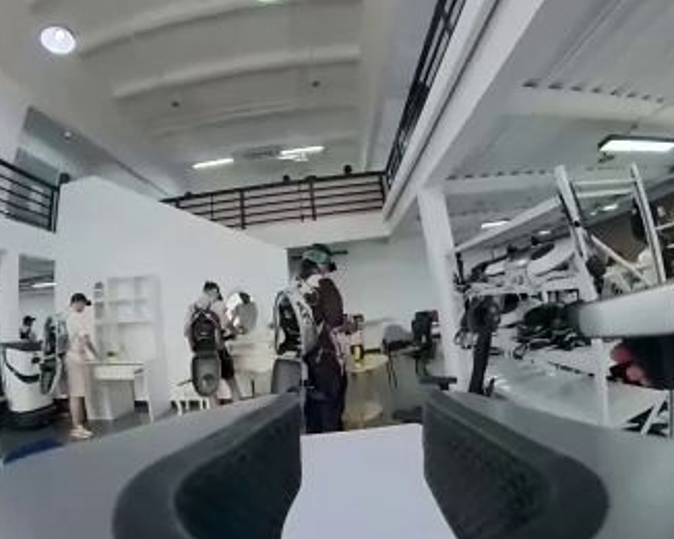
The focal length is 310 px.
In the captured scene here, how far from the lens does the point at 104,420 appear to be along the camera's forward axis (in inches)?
133.63

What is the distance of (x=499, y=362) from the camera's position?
9.791 ft

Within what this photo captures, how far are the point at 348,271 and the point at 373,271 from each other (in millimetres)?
517

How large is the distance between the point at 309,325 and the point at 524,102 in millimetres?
2247

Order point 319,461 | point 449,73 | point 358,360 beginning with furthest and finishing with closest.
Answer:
1. point 358,360
2. point 449,73
3. point 319,461

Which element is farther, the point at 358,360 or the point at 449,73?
the point at 358,360

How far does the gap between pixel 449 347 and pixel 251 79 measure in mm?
6582

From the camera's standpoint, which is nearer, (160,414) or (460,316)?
(460,316)

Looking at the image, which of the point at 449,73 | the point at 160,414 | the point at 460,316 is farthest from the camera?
the point at 160,414

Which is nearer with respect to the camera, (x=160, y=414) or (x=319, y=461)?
(x=319, y=461)

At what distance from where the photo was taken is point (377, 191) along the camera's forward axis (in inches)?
235.75

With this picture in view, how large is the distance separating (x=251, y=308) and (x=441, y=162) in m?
3.072

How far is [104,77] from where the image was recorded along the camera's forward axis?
16.840ft

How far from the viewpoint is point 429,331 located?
600.0cm

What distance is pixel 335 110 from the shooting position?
24.653 ft

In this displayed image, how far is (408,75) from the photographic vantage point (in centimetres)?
529.9

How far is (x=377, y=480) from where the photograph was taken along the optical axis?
778 millimetres

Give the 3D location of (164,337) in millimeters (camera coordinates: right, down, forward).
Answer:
(-2404, 973, 4093)

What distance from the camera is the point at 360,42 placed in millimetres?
5437

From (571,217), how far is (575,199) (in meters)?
0.102

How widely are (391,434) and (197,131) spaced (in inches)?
340.62

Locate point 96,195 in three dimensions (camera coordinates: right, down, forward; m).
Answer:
(-3.872, -1.108, 4.284)

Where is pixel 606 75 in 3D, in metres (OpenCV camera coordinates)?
(2.168, -1.548, 1.698)
